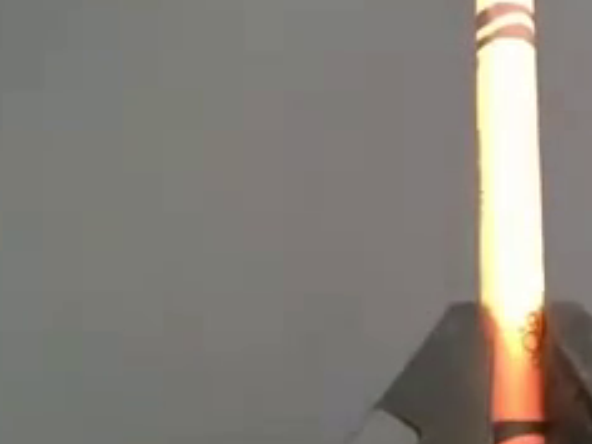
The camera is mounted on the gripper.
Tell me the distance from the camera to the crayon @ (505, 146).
About 11.0 cm from the camera.
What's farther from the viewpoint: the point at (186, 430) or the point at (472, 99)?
My answer is the point at (472, 99).
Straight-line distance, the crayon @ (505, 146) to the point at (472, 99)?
Approximately 12.9 cm.
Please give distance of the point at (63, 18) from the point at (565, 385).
About 18.7 cm, straight-line.
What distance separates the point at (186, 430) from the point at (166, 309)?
The distance is about 3.0 cm.
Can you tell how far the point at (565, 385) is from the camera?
Looks like 8.6 cm.
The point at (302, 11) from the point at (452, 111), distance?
Roughly 5.2 cm.
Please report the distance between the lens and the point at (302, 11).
Its depth is about 23.9 cm.
